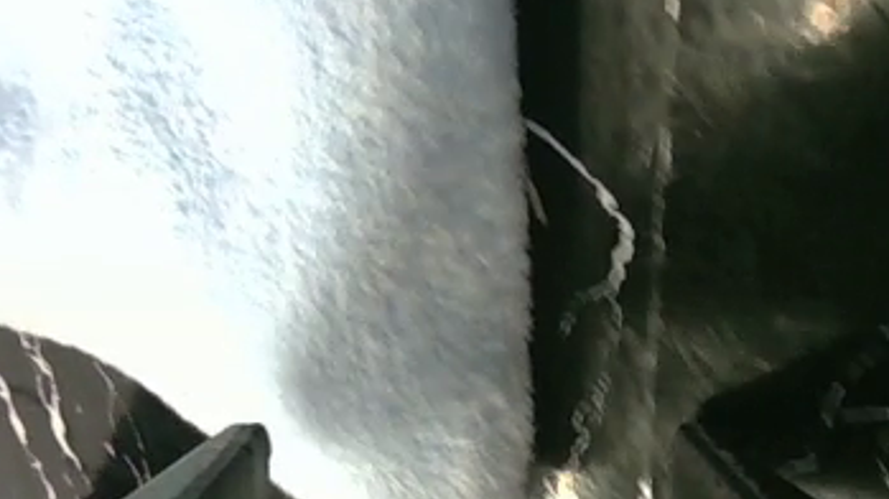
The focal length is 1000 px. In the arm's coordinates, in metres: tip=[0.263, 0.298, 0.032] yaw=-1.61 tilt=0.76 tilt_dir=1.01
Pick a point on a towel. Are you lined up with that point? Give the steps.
Towel: at (87, 19)
Spot straight below the gripper: (503, 425)
Offset right in the image ≈ -0.085 m
Offset up in the image ≈ 0.053 m
Image right, in the arm's axes = (cos(yaw), sin(yaw)) = (cos(-1.61), sin(-1.61)) = (-0.039, -0.999)
Image up, in the arm's axes = (-sin(yaw), cos(yaw)) = (0.999, -0.039)
Move = offset right × image right + offset up × image up = -0.085 × (-0.039, -0.999) + 0.053 × (0.999, -0.039) = (0.056, 0.083) m
Goal = tip + move = (0.263, 0.298) + (0.056, 0.083) = (0.319, 0.381) m
Length of the move = √(0.056² + 0.083²) = 0.100 m
Lined up (within 0.02 m)? 0.100 ≥ 0.02, so no
